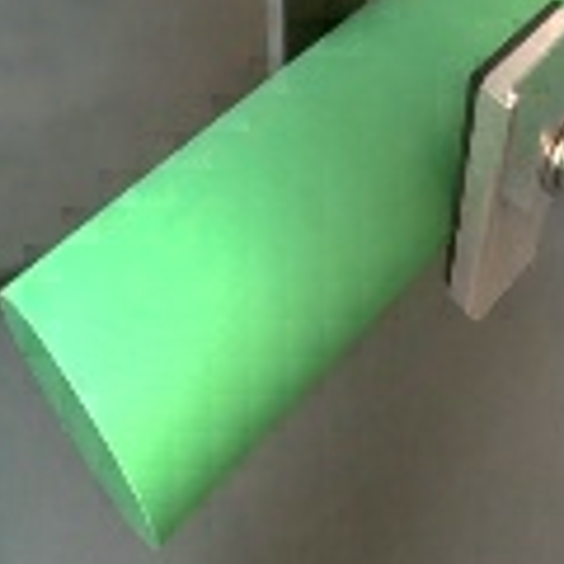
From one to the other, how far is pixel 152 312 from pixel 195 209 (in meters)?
0.016

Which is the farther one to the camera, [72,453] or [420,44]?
[72,453]

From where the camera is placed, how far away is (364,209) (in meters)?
0.127

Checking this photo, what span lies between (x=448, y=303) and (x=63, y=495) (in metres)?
0.131

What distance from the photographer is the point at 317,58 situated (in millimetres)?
141

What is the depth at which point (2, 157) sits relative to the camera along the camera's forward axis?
252 mm

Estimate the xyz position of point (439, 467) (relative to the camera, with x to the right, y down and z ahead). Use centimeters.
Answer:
(4.8, 4.2, 21.9)

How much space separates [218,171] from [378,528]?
0.116 metres

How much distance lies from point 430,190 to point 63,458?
0.471ft

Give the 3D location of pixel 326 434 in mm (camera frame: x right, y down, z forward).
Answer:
(14, 36, 227)

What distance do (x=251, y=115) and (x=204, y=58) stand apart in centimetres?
13.1

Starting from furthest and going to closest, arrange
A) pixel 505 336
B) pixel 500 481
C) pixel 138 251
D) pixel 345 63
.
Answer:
pixel 505 336 → pixel 500 481 → pixel 345 63 → pixel 138 251

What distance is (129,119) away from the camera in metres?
0.256

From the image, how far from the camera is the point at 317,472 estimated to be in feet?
0.725

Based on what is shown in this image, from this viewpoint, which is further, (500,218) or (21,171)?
(21,171)

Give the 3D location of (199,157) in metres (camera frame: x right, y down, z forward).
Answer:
(-0.014, -0.016, 0.128)

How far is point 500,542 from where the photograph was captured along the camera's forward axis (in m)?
0.206

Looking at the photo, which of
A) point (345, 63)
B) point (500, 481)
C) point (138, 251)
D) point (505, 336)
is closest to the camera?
point (138, 251)

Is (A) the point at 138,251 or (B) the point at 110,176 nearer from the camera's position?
(A) the point at 138,251

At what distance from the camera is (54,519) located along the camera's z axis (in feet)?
0.721

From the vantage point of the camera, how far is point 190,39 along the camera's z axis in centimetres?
25.6

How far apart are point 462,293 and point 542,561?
93mm

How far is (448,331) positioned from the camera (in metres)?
0.242
